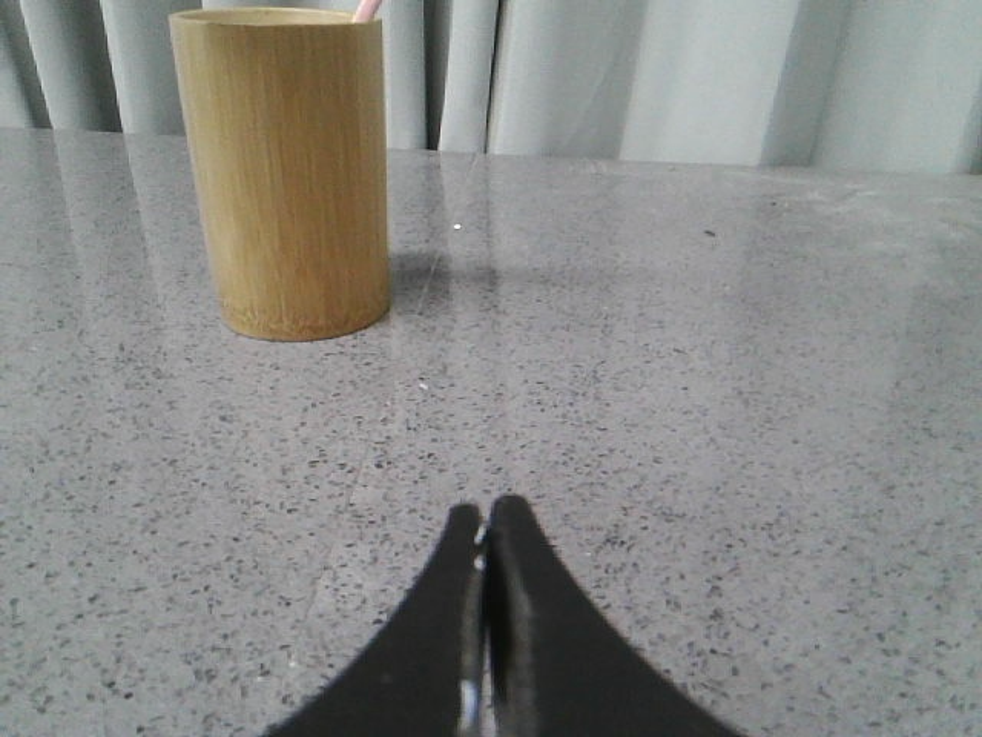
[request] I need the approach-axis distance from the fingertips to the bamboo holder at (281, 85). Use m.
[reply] 0.198
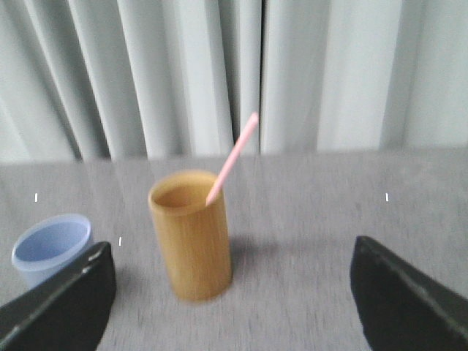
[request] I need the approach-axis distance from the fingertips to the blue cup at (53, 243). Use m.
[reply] 0.263
